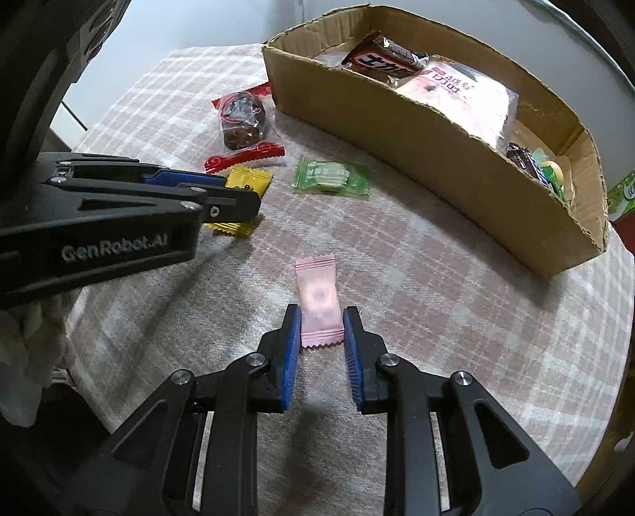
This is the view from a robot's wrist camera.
How wide is the pink snack packet at (322, 326), for grasping purposes (mm)?
20 mm
Estimate the distance from the camera to the pink snack packet at (322, 326).
a) 123 mm
b) 191 mm
a
Measure the pink snack packet at (322, 326) for me, longest side.
a) 69 mm
b) 143 mm
c) 99 mm
d) 48 mm
d
